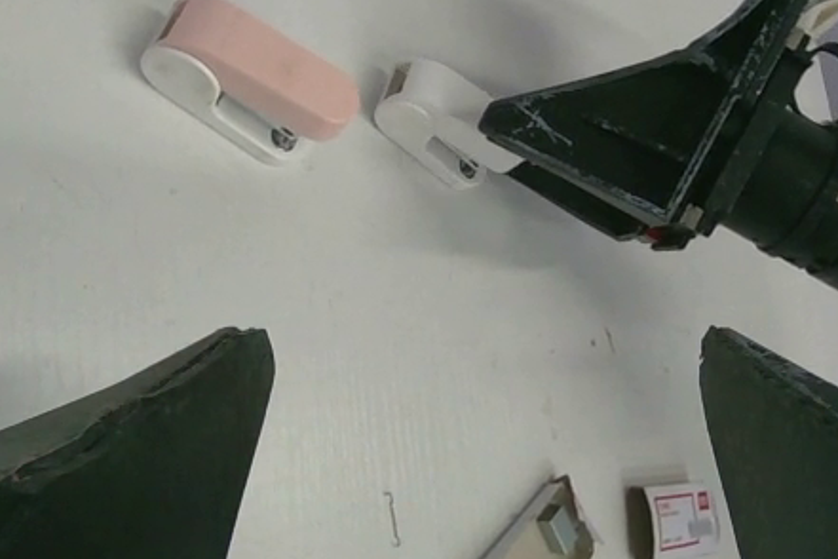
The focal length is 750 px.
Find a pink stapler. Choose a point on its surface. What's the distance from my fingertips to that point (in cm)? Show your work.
Where the fingertips would meet: at (480, 341), depth ≈ 14.9 cm
Pink stapler: at (270, 96), depth ≈ 24.1 cm
Ahead = object depth − fingertip depth = 24.1 − 14.9 = 9.2 cm
Right of the fingertips ≈ -6.8 cm
Down from the fingertips ≈ -6.8 cm
Straight-line distance = √(ahead² + right² + down²) = √(9.2² + (-6.8)² + (-6.8)²) = 13.3 cm
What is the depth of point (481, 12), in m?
0.386
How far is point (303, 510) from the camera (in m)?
0.254
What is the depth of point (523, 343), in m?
0.355
